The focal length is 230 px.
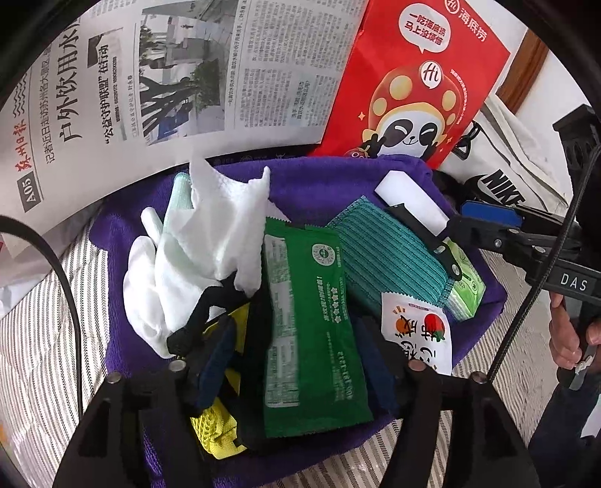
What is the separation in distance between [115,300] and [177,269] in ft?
0.17

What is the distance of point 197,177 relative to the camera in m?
0.11

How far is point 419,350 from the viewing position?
0.13 m

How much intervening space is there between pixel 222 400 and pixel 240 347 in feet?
0.11

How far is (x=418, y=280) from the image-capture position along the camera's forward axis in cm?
16.2

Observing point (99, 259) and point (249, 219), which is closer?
point (249, 219)

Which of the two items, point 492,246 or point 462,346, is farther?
point 462,346

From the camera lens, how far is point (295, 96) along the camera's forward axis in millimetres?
146

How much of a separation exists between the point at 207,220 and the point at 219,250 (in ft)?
0.05

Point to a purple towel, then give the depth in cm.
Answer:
[323,188], 21.3 cm

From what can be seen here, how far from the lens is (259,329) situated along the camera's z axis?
11.8cm

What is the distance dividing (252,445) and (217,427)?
2.2 cm

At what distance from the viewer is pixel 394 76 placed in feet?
0.48

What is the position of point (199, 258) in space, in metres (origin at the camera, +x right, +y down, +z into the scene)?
(-0.046, -0.001, 0.103)

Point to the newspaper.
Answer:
[188, 75]

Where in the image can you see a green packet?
[312, 330]

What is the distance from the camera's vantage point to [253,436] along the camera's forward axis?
95 mm

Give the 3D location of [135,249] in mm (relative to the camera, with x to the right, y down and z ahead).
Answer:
(-92, -6, 109)

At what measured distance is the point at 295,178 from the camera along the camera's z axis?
0.643ft

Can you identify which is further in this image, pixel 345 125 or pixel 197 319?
pixel 345 125
